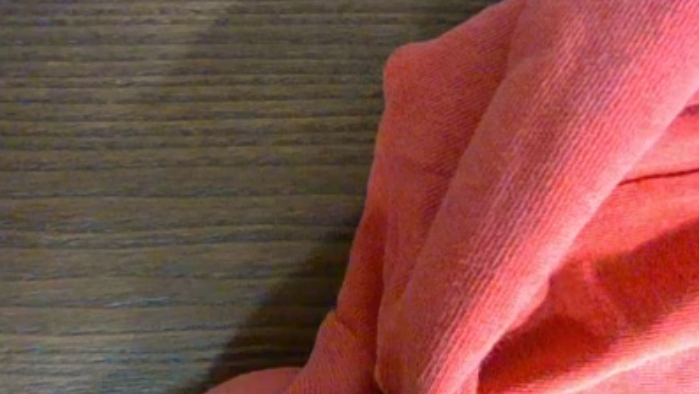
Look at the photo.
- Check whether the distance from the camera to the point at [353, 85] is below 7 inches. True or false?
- true
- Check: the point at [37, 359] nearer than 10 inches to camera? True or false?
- true
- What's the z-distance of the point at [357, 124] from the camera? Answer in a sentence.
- The estimated depth of the point at [357, 124] from the camera is 5.2 inches.
